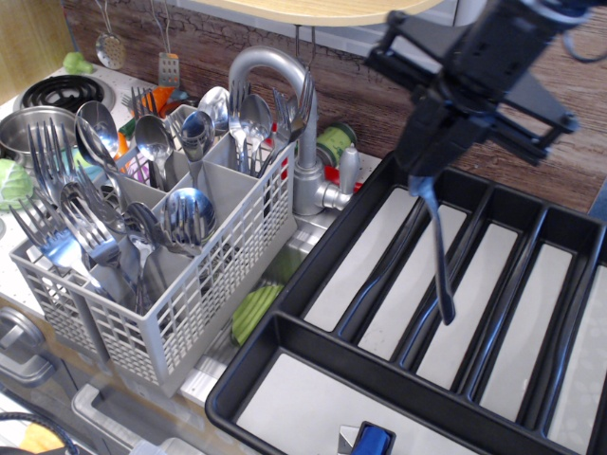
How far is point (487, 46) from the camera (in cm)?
24.6
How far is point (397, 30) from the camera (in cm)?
26.3
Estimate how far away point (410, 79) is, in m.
0.280
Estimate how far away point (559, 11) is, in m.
0.221
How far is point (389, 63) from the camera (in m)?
0.279
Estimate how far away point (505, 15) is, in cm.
23.4
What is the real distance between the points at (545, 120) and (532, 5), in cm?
6.2
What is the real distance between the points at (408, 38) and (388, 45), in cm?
1.4
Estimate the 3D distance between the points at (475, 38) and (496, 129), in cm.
5.1
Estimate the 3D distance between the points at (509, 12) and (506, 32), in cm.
0.9
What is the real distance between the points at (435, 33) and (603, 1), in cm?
7.4
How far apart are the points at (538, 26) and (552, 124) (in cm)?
5.0
